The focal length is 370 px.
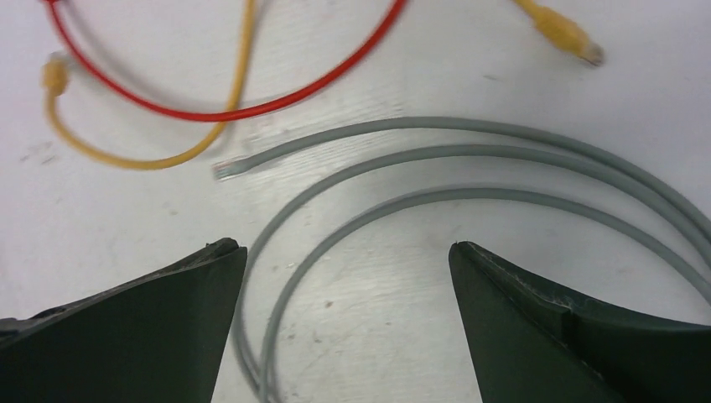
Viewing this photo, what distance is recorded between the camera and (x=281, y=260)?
257 mm

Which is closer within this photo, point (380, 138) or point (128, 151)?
point (380, 138)

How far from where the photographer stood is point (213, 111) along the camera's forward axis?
24.6 centimetres

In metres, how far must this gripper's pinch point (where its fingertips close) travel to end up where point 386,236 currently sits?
0.092

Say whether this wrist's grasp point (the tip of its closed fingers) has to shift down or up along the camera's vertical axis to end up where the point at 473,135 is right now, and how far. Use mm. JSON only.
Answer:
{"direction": "up", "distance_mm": 57}

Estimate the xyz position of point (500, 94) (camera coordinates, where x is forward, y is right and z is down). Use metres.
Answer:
(0.207, 0.084, -0.061)

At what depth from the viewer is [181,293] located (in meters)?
0.094

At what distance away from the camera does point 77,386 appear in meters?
0.060

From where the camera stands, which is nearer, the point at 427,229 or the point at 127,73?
the point at 427,229

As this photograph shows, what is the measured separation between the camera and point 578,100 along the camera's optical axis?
0.200 meters

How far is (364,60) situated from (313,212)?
0.102 meters

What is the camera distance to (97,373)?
64 millimetres

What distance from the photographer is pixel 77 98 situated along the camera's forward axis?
0.266 m

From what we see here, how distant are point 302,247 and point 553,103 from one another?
178mm

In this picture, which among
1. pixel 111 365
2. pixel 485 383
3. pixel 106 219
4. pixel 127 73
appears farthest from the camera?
pixel 106 219

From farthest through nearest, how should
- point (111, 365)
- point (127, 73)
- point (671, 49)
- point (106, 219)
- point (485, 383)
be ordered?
1. point (106, 219)
2. point (127, 73)
3. point (671, 49)
4. point (485, 383)
5. point (111, 365)

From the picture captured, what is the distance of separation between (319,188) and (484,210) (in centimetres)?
10.5

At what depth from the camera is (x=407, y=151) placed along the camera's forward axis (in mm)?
224

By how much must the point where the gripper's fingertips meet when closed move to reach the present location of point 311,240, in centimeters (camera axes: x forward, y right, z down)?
(10.0, -2.5, 0.9)

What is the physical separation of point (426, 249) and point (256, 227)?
0.387ft

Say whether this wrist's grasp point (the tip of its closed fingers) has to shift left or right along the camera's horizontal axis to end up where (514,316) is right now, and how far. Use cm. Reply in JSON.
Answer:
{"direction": "right", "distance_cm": 4.3}

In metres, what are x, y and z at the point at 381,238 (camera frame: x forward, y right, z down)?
(0.239, 0.019, 0.025)

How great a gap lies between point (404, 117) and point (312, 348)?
0.573 feet

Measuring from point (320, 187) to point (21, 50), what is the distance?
25.0cm

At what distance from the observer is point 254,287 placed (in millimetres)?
266

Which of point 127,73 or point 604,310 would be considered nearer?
point 604,310

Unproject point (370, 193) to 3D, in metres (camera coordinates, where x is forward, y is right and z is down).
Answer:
(0.234, 0.011, -0.005)
